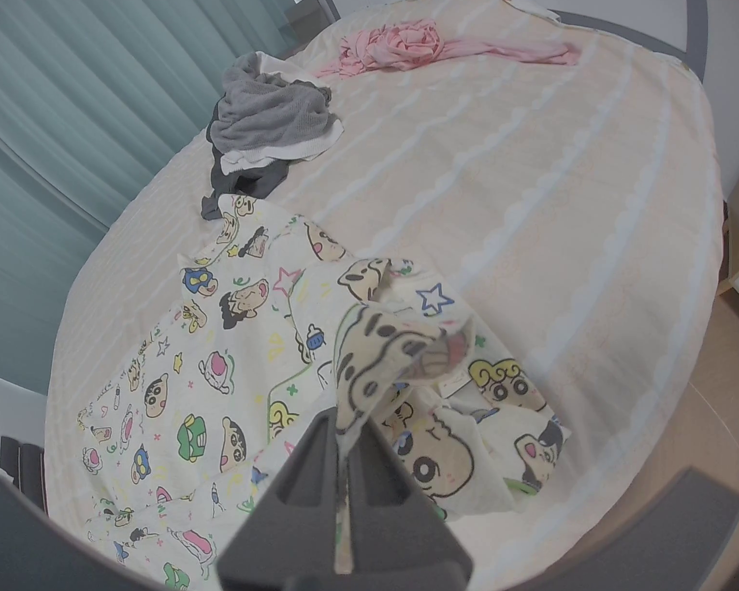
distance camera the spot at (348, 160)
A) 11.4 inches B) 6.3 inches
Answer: A) 11.4 inches
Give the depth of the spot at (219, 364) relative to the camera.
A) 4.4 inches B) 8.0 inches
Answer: B) 8.0 inches
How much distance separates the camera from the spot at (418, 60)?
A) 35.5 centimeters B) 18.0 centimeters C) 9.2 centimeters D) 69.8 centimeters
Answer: A) 35.5 centimeters
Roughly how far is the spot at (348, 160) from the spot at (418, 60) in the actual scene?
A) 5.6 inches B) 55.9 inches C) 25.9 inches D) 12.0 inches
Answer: D) 12.0 inches
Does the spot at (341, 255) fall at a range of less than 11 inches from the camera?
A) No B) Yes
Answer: B) Yes
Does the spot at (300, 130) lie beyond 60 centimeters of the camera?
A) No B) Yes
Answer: A) No
